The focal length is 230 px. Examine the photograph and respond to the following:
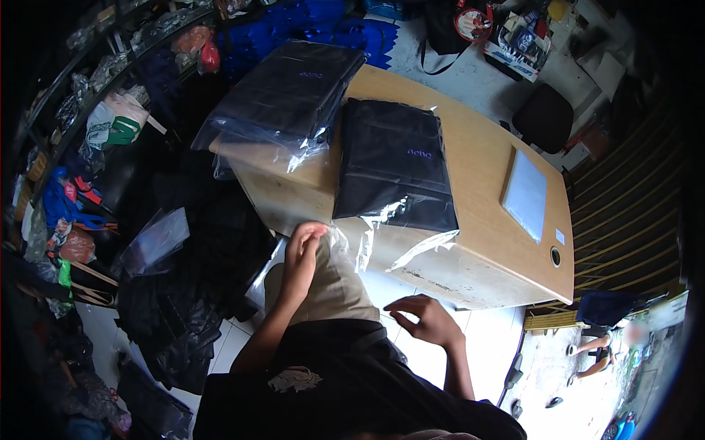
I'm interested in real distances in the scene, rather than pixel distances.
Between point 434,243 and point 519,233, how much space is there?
30.8cm

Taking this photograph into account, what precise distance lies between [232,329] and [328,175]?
3.368 ft

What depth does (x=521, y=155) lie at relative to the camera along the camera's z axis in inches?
23.71

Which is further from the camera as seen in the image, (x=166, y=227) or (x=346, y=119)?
(x=166, y=227)

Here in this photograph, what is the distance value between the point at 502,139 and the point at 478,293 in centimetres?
59.2

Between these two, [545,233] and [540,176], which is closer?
[545,233]

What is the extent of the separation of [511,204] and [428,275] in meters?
0.42

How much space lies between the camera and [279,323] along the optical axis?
1.147ft

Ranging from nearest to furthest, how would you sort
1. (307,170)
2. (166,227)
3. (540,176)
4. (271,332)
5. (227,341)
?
(271,332) → (307,170) → (540,176) → (166,227) → (227,341)

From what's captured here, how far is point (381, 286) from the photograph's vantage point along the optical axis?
119.0 centimetres

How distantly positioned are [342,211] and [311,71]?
0.38 m

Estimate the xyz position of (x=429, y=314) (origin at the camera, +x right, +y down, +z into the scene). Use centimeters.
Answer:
(13.3, 14.0, 34.4)

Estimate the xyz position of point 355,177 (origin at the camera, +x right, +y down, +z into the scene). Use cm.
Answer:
(1.1, -10.5, 43.5)

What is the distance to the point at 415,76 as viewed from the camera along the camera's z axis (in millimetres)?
1330

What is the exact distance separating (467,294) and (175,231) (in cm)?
133.0

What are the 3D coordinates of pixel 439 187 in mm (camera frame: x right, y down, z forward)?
(194, -92, 458)

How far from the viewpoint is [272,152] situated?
45.4 cm

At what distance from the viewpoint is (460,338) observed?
1.132 ft

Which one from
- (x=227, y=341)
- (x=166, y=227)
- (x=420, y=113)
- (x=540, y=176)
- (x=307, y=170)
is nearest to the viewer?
(x=307, y=170)

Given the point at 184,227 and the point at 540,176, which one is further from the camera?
the point at 184,227

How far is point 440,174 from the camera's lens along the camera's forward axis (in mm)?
475

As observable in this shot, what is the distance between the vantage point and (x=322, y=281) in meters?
0.58

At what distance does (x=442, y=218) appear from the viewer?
436 millimetres
